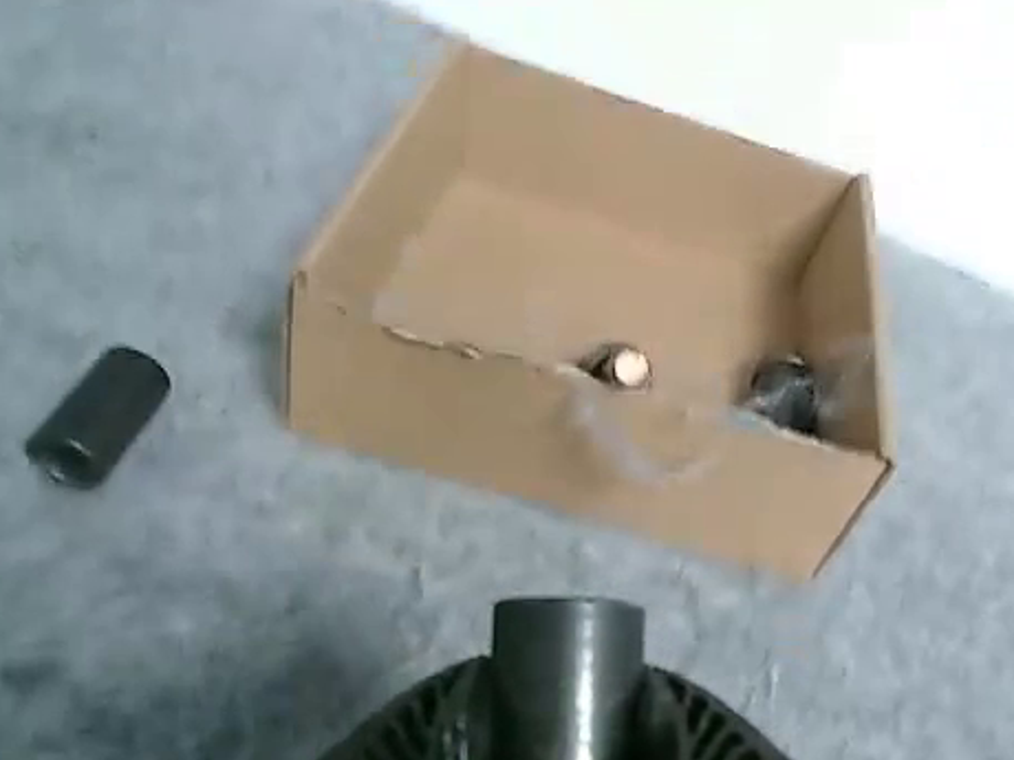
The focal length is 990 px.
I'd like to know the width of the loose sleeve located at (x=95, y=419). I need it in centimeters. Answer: 1.8 cm.
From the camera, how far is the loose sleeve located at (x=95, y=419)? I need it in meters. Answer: 0.230 m.
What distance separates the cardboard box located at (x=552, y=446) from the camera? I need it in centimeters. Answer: 25.0 cm.
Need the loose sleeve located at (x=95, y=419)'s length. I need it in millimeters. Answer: 38 mm.
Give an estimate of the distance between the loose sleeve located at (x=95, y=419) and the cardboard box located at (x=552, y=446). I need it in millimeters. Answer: 106 mm.
